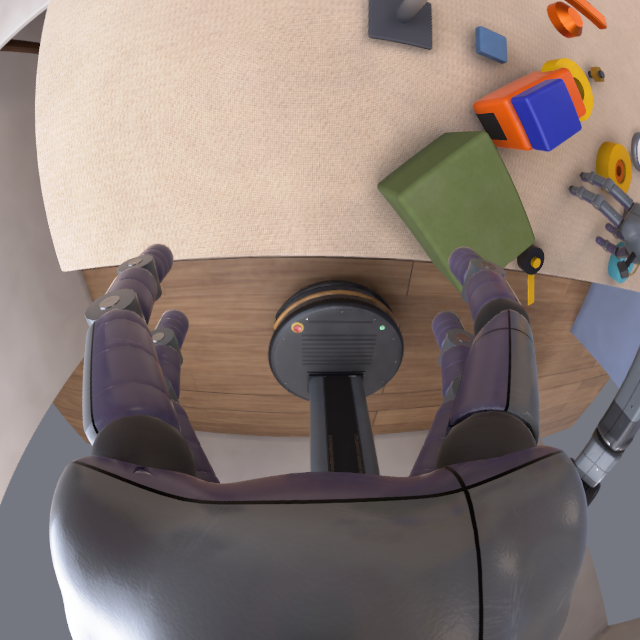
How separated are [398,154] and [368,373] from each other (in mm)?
1005

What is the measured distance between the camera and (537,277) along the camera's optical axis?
122.9 centimetres

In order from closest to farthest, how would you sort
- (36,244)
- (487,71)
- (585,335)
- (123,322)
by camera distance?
(123,322) → (487,71) → (36,244) → (585,335)

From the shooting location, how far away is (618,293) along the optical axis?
1005 mm

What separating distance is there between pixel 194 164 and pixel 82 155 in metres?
0.23

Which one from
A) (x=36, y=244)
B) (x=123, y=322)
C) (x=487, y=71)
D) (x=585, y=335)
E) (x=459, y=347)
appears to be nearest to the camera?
(x=123, y=322)

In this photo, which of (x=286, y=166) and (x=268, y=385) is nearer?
(x=286, y=166)

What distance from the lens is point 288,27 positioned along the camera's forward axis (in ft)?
0.69

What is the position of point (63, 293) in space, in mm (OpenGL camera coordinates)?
(-1328, 137, -973)

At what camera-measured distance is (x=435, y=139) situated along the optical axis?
300 mm

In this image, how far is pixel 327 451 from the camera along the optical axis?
0.87 meters

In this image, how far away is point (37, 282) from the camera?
0.78m

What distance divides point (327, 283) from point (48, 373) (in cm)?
144.2

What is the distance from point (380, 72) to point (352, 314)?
82.9cm

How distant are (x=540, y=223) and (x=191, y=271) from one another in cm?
128.6

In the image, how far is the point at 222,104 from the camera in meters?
0.27

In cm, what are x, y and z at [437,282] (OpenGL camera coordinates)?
(57.3, 18.3, -124.5)

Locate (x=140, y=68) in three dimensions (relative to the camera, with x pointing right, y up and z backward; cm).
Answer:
(-26.1, 36.6, -21.4)

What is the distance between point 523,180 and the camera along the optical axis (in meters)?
0.33

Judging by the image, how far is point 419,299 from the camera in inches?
51.06

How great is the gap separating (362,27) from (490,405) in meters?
0.44

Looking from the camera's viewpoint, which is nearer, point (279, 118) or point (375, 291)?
point (279, 118)

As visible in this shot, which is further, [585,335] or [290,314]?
[585,335]
